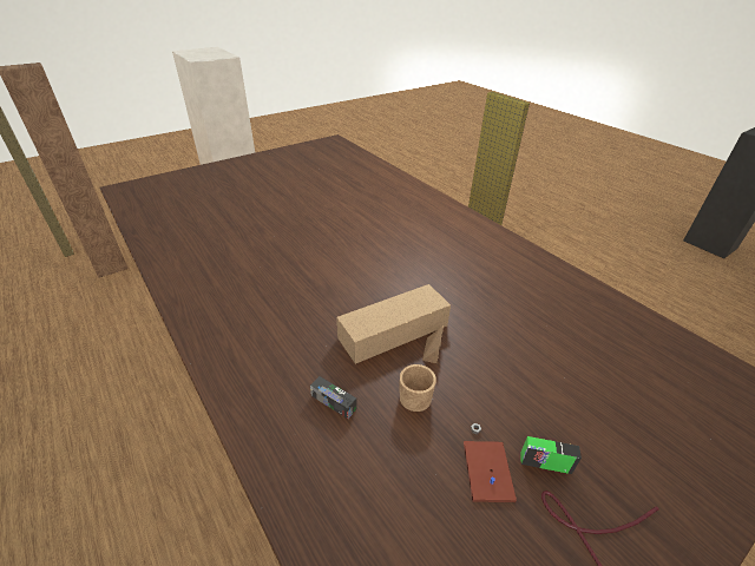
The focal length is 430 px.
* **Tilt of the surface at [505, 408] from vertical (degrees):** 90
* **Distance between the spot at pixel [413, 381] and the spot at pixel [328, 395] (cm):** 17
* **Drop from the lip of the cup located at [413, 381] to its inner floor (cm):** 6
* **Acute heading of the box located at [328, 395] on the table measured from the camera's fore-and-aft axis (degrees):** 56
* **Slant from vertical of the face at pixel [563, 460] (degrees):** 1
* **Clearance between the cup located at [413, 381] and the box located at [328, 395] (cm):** 8
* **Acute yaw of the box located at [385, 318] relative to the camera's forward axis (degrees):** 60
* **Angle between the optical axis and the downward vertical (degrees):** 52
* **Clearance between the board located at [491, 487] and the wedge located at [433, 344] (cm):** 19
